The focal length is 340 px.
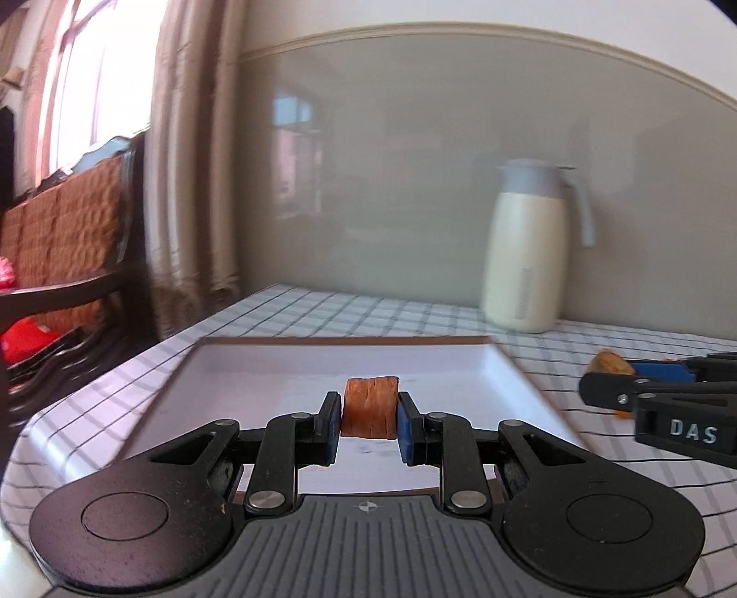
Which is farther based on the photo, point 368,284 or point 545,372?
point 368,284

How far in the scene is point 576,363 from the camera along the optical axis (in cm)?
41.9

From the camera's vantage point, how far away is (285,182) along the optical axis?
673 mm

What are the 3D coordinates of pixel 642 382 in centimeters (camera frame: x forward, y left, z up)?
(12.3, -12.9, -3.1)

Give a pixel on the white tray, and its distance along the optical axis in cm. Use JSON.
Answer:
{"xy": [258, 368], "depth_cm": 36.9}

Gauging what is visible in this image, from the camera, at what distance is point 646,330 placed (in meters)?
0.53

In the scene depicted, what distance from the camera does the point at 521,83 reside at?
48.2 centimetres

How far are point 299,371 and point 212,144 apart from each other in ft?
1.74

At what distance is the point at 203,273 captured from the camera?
0.68 meters

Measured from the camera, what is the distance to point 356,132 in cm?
60.2

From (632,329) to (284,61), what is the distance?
91.2cm

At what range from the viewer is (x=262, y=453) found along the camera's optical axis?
0.08 meters

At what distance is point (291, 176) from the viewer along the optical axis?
665mm

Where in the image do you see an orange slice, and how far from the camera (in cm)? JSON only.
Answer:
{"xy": [369, 407], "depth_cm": 13.1}

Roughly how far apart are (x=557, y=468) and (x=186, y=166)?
0.74 m

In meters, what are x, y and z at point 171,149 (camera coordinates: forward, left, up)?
(0.550, 0.397, 0.340)

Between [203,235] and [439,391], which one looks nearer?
[439,391]

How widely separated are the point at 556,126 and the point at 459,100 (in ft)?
0.61

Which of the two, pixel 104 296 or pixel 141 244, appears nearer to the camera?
pixel 104 296
